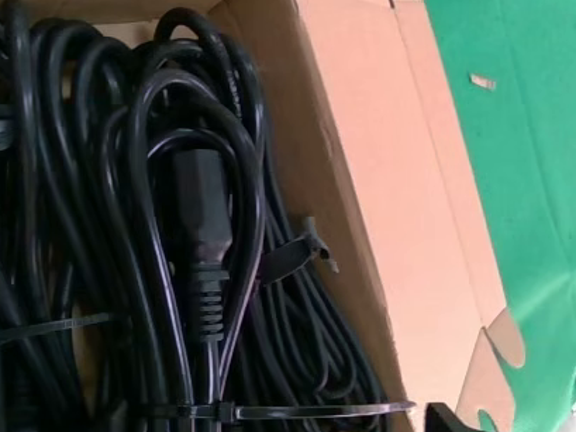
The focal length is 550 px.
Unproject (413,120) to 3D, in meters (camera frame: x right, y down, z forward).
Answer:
(0.080, -0.062, 0.360)

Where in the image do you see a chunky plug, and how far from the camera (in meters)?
(199, 224), 0.162 meters

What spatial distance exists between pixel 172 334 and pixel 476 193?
0.323 metres

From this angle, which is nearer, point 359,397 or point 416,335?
point 359,397

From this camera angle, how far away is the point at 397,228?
0.299 m

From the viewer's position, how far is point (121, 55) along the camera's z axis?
0.192 meters

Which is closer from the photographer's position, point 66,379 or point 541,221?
point 66,379

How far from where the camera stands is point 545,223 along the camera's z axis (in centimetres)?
50.4

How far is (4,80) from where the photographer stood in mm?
176

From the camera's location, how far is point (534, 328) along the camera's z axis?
0.470m

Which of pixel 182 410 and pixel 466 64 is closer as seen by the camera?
pixel 182 410

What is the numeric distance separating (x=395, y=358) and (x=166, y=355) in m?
0.119

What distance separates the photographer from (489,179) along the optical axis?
0.446 metres

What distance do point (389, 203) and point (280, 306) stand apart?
10.6cm

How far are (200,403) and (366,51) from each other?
216 mm

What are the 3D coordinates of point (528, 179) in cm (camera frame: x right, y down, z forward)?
(20.8, -3.2, 49.3)

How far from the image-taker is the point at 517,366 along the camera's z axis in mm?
436

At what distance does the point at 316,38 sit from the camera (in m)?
0.233

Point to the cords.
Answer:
[75,277]
